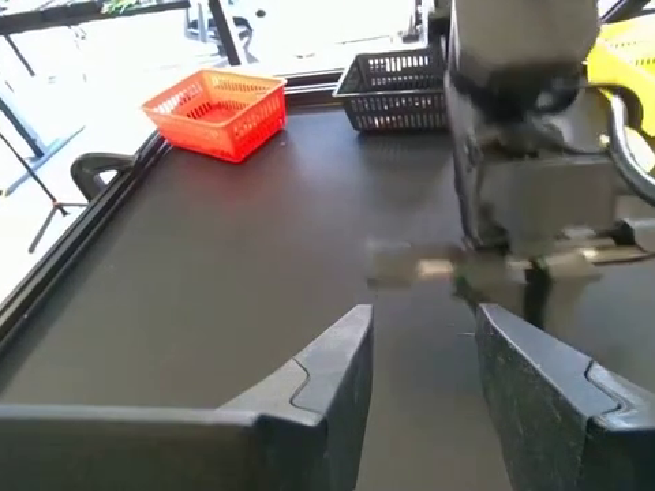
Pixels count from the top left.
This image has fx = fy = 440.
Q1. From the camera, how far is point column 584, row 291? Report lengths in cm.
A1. 29.3 cm or so.

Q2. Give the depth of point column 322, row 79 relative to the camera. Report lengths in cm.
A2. I'd say 62.3 cm.

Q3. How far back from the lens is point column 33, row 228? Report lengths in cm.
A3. Somewhere near 221.0 cm.

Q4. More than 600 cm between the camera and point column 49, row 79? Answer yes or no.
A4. no

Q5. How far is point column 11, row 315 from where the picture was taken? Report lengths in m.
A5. I'd estimate 0.386 m.

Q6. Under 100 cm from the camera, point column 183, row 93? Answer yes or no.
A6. yes

